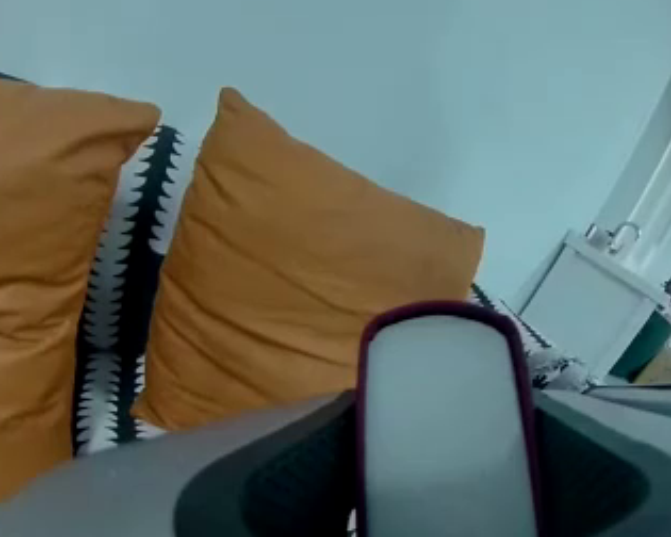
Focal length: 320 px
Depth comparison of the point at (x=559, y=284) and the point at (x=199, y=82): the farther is the point at (x=559, y=284).
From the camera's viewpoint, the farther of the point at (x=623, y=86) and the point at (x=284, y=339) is the point at (x=623, y=86).
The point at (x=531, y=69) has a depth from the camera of 587 mm.
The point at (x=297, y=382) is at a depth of 392 mm.
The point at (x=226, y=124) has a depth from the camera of 325 mm.
